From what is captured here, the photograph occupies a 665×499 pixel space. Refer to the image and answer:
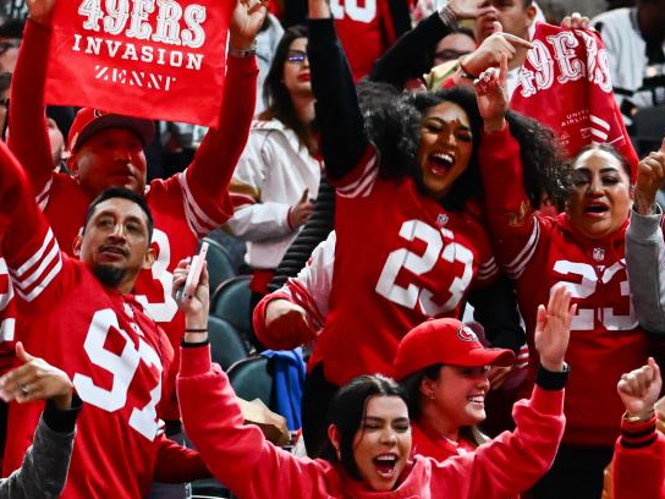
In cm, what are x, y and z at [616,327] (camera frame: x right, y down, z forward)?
(87, 24, 1308)

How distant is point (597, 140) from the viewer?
565 inches

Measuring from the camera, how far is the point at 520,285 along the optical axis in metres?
13.1

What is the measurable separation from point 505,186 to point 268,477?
2719 millimetres

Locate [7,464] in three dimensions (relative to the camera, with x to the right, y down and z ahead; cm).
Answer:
(-89, 59, 1166)

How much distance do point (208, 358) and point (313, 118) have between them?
6820mm

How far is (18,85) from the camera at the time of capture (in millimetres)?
12988

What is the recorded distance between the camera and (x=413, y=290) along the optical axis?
12.4 m

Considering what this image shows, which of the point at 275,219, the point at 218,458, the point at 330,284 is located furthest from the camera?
the point at 275,219

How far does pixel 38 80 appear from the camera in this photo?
1300 cm

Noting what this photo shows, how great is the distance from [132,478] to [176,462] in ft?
0.67

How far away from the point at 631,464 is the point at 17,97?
3442 millimetres

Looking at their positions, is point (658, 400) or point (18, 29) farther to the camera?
point (18, 29)

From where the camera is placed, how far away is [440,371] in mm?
11220

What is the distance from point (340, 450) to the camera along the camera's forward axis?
10215mm

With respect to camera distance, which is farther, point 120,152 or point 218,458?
point 120,152

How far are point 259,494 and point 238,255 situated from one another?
8.46 meters

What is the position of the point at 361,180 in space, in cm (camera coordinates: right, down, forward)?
(8, -20, 1240)

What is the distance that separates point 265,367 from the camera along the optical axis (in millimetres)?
14432

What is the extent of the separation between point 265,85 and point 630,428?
23.2 feet

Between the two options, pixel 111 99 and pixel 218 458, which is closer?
pixel 218 458

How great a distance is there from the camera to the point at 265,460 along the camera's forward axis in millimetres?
10142

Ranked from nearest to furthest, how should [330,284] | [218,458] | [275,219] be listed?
[218,458]
[330,284]
[275,219]
